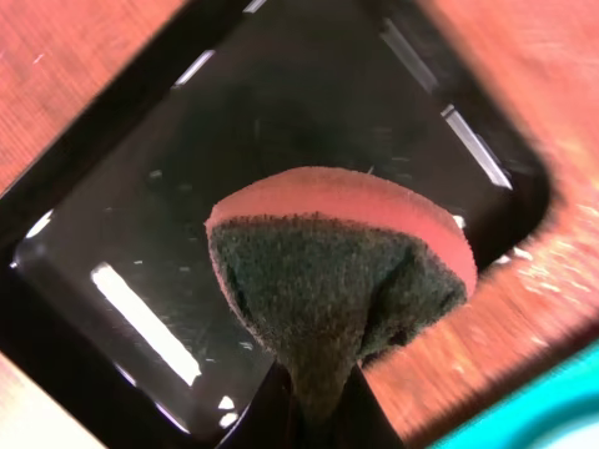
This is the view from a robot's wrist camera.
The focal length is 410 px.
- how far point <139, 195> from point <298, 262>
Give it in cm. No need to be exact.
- 19 centimetres
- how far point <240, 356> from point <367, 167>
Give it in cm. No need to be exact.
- 14 centimetres
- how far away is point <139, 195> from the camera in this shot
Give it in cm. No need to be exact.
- 23 centimetres
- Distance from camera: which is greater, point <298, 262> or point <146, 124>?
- Point <146, 124>
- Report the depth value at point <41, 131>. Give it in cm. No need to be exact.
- 23 centimetres
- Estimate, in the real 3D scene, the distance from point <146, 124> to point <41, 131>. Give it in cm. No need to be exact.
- 6 centimetres
